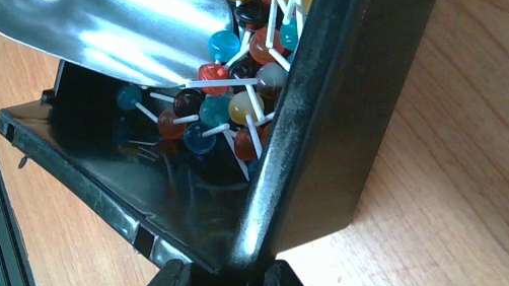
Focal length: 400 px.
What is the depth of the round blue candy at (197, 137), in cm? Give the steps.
Actual span ≈ 1.5 cm
Edges: (187, 127), (210, 150)
Span in the image = √((210 - 187)² + (150 - 127)²) = 33 px
Depth = focal length × actual span / span in the image = 400 × 1.5 / 33 = 18.2 cm
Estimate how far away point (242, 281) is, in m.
0.087
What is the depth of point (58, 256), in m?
0.279
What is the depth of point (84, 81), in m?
0.203
